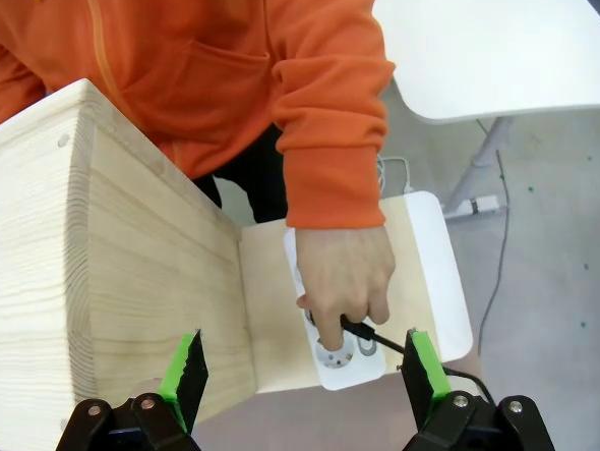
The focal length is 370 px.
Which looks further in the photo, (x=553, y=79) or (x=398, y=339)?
(x=553, y=79)

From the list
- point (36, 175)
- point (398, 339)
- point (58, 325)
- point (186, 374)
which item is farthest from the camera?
point (398, 339)

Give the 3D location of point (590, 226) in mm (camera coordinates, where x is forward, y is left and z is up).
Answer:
(1232, -1252, 10)

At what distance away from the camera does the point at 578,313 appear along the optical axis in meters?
1.142

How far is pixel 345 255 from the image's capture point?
27.9 cm

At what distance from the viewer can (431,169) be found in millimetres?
1434

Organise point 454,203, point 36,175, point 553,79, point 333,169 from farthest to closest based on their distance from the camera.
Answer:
point 454,203 > point 553,79 > point 333,169 > point 36,175

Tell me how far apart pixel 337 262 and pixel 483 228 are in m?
1.248

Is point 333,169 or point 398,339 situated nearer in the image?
point 333,169

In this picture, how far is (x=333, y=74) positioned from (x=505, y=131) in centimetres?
69.1

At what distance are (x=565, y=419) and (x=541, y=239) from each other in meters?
0.743

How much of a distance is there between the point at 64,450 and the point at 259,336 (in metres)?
0.348

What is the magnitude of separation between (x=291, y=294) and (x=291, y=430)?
0.177 meters

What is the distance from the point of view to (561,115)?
55.13 inches

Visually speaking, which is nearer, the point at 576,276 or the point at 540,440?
the point at 540,440

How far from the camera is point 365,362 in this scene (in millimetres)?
340

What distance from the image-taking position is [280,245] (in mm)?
433

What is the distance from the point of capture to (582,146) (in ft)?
4.399

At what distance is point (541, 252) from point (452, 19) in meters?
1.069

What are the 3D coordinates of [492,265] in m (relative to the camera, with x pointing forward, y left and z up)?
(1.269, -0.738, -0.146)

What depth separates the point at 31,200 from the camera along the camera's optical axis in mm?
155

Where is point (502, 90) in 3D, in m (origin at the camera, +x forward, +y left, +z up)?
(0.522, -0.339, 0.229)

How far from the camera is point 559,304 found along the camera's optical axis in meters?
1.169
